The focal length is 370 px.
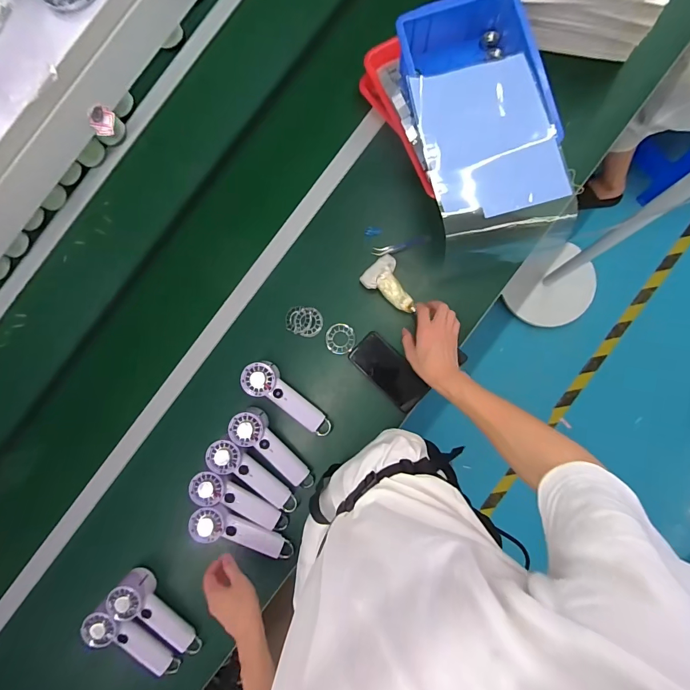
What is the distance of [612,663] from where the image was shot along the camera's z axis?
5.79 inches

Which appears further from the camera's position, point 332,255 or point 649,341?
point 649,341

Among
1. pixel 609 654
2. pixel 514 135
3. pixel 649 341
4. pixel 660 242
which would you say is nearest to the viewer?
pixel 609 654

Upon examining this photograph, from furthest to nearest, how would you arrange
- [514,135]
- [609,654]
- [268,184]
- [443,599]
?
1. [268,184]
2. [514,135]
3. [443,599]
4. [609,654]

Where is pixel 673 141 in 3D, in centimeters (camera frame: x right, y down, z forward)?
(113.0, -69.8, 128.7)

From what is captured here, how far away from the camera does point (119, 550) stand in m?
0.782

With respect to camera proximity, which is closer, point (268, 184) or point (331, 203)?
point (331, 203)

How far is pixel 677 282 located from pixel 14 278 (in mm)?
2504

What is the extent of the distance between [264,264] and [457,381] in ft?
1.473

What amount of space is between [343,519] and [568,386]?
124.4cm

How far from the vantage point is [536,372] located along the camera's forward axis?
141.2 centimetres

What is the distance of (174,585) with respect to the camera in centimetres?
75.7

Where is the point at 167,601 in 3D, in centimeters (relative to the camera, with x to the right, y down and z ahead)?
(-35.4, 51.1, 74.6)

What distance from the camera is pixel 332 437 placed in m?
0.745

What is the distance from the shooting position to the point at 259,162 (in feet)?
2.924

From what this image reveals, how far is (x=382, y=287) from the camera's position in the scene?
2.348 feet

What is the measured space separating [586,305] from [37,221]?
1698mm

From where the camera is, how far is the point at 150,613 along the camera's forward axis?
0.701 m

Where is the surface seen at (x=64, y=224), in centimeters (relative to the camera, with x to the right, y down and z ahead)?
(-62.9, -27.0, 84.1)

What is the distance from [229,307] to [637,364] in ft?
7.002

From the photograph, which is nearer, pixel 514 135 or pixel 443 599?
pixel 443 599

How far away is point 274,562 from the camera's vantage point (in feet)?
2.336

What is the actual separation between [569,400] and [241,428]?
1.241 m
